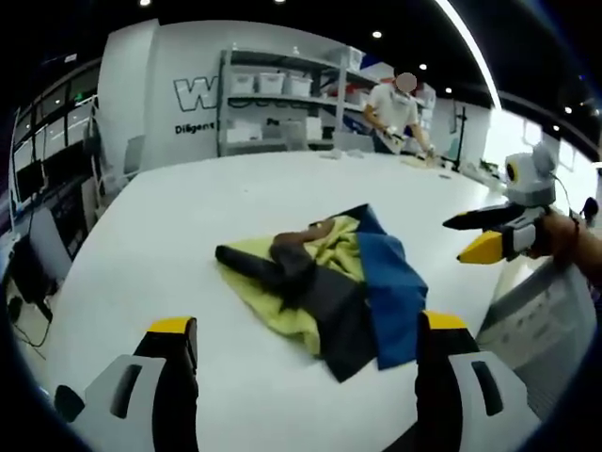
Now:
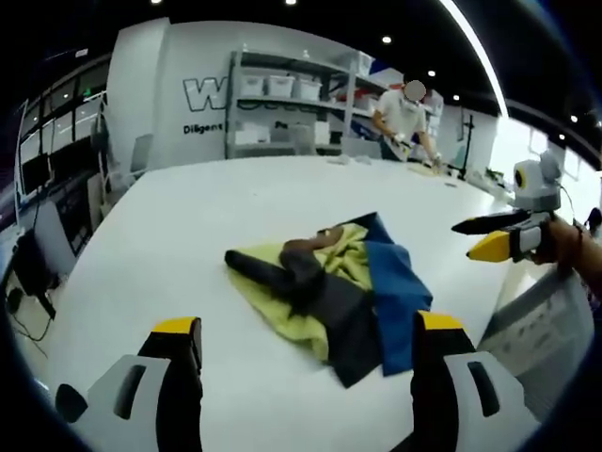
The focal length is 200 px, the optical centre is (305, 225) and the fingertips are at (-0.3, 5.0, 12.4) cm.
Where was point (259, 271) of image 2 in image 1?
[249, 266]
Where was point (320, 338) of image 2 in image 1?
[311, 331]
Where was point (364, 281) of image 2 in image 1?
[356, 272]
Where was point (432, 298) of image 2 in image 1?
[427, 289]
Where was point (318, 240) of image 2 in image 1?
[309, 233]
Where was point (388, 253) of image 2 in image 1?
[380, 244]
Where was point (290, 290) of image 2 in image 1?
[280, 283]
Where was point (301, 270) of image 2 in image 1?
[291, 263]
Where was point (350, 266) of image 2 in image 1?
[342, 257]
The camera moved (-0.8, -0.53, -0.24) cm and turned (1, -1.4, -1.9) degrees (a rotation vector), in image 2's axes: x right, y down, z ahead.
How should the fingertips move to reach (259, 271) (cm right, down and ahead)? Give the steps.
In image 1: (249, 266)
Lens distortion: small
Without the rotation = (249, 266) rotated by (-1, 1.4, 1.9) degrees = (253, 268)
Shift in x = 253 - 259 = -6 px, too small to triangulate
Estimated depth ~ 24.4 cm
Right of the camera ~ -5.8 cm
Down from the camera ~ 5.8 cm
From the fingertips = (right, down, depth) - fingertips = (-5.8, 5.8, 24.4) - (-0.3, 5.0, 12.4) = (-5.5, 0.8, 12.0) cm
Would closing now pinch that exact spot? no
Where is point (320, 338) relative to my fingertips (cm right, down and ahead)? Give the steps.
In image 1: (311, 331)
Lens distortion: too large to triangulate
Estimated depth ~ 16.4 cm
Right of the camera ~ 1.4 cm
Down from the camera ~ 10.5 cm
From the fingertips = (right, down, depth) - fingertips = (1.4, 10.5, 16.4) - (-0.3, 5.0, 12.4) = (1.7, 5.5, 4.0) cm
Would closing now pinch that exact spot? no
